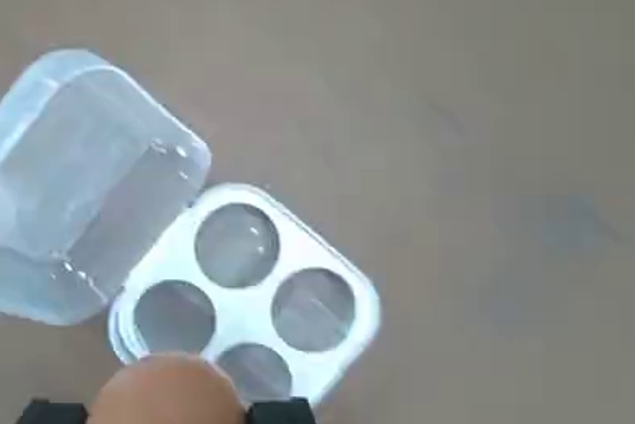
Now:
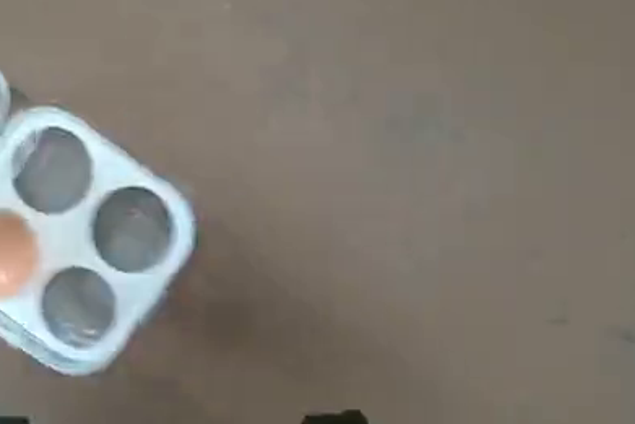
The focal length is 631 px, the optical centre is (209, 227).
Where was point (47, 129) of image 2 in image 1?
[237, 205]
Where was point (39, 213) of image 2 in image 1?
[220, 287]
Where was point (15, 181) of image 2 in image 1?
[198, 253]
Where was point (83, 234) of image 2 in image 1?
[263, 311]
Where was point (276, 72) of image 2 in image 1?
[451, 163]
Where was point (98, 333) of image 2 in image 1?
hidden
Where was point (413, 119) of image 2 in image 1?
[579, 219]
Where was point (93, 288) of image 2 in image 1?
[268, 365]
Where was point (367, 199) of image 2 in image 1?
[529, 292]
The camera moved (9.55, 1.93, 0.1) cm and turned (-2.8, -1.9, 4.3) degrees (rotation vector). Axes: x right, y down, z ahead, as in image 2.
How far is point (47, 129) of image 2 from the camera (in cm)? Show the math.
Match in image 1: (237, 205)
Lens distortion: small
With the camera's turn undone = (237, 205) rotated by (2.8, 1.9, -4.3) degrees = (255, 171)
Disparity in x = 255 − 47 = 208 px
Pixels from centre = 255 − 209 = 46 px
Depth = (focal length × move right − pixels from centre × move ahead) ÷ disparity = (631 × 9.55 − 46 × 0.1) ÷ 208 = (6026.05 − 4.6) ÷ 208 = 6021.45 ÷ 208 = 28.9 cm
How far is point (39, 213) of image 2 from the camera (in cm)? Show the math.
Match in image 1: (220, 287)
Lens distortion: small
With the camera's turn undone = (220, 287) rotated by (2.8, 1.9, -4.3) degrees = (244, 254)
Disparity in x = 244 − 39 = 205 px
Pixels from centre = 244 − 209 = 35 px
Depth = (focal length × move right − pixels from centre × move ahead) ÷ disparity = (631 × 9.55 − 35 × 0.1) ÷ 205 = (6026.05 − 3.5) ÷ 205 = 6022.55 ÷ 205 = 29.4 cm
